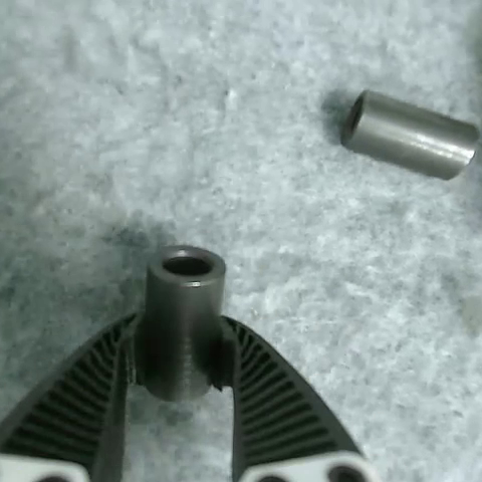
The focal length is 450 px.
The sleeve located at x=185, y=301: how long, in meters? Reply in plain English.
Physically, the sleeve located at x=185, y=301 is about 0.036 meters in length.

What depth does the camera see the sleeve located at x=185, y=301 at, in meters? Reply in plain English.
In camera coordinates, the sleeve located at x=185, y=301 has a depth of 0.097 meters.

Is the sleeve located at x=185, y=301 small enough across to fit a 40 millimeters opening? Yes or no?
yes

